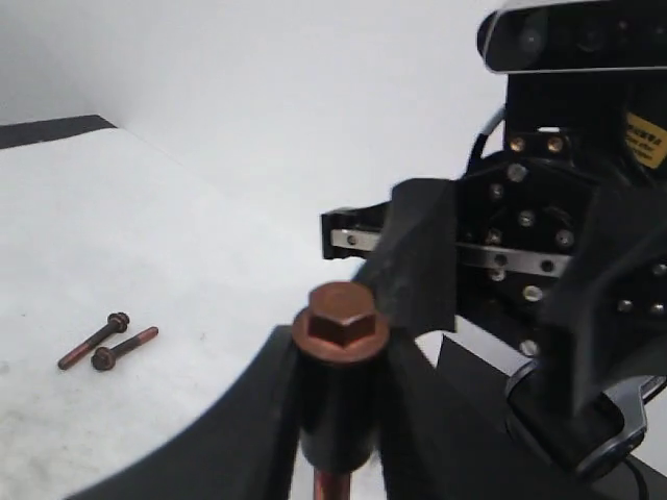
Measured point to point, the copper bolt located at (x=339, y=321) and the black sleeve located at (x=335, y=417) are 2cm apart.
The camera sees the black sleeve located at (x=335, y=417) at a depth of 11cm.
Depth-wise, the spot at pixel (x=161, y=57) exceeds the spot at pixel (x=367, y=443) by 65cm.
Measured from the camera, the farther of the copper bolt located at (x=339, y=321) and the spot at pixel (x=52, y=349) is the spot at pixel (x=52, y=349).
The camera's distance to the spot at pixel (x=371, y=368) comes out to 10cm.
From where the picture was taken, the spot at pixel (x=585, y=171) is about 17cm away.
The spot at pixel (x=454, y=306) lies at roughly 17cm from the camera.
